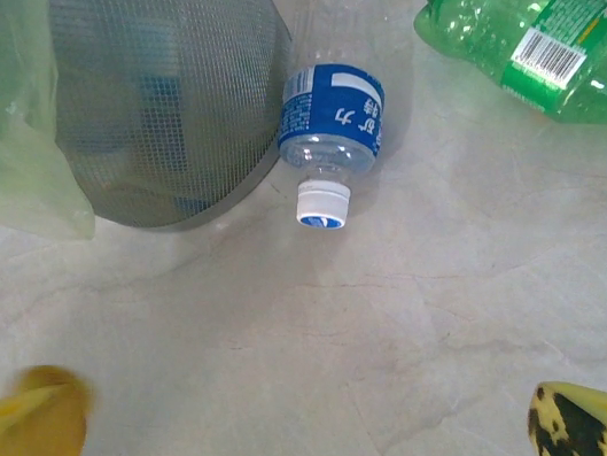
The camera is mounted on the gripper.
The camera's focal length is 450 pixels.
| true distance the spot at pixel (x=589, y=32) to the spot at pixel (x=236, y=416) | 29.0cm |
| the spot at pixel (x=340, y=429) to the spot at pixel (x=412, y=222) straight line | 13.2cm |
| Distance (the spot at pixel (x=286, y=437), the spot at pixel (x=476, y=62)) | 25.0cm |
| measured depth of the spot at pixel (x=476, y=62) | 26.3cm |
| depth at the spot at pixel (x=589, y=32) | 21.9cm |
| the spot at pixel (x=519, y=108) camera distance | 27.7cm |
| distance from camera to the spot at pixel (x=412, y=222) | 28.2cm |
